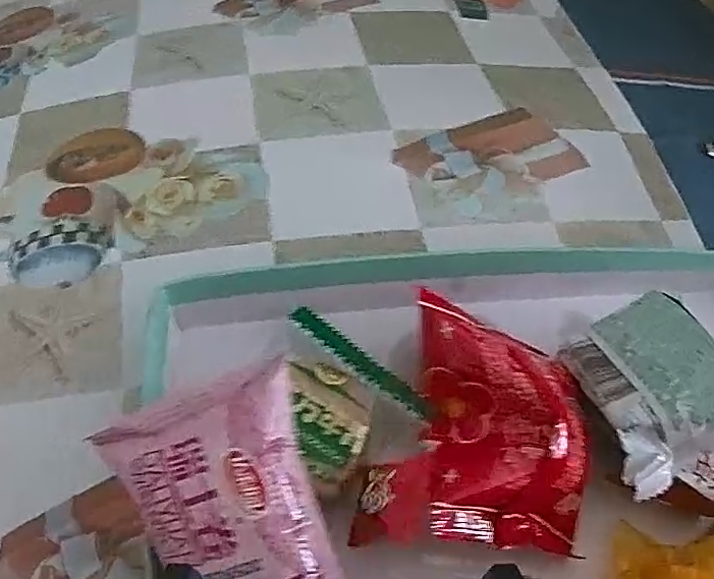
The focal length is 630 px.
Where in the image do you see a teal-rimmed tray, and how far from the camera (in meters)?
[442,265], 0.239 meters

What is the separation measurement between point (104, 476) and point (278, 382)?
91 millimetres

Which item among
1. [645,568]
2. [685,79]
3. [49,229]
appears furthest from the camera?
[685,79]

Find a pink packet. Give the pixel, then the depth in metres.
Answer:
(227, 493), 0.154 metres

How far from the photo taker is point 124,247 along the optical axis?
0.866 ft

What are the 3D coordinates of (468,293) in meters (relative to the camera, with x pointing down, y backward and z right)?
(0.001, -0.252, 0.045)

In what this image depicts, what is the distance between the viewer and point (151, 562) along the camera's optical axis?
0.625ft

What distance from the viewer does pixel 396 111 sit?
1.058 ft

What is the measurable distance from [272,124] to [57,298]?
0.14 meters

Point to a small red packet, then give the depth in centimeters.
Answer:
[390, 499], 17.6 centimeters

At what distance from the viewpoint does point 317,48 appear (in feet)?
1.15

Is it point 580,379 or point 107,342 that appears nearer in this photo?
point 580,379

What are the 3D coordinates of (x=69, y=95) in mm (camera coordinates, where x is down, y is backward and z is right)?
(-119, -323, -161)

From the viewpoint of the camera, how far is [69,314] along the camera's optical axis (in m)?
0.24

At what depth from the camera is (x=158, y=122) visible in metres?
0.31

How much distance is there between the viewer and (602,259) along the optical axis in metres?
0.25

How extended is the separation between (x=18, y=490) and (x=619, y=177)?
320 millimetres

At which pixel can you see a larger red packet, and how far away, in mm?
(492, 432), 195 mm

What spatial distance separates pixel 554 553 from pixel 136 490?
0.446ft

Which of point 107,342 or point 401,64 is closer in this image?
point 107,342

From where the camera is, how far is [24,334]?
23.8 centimetres
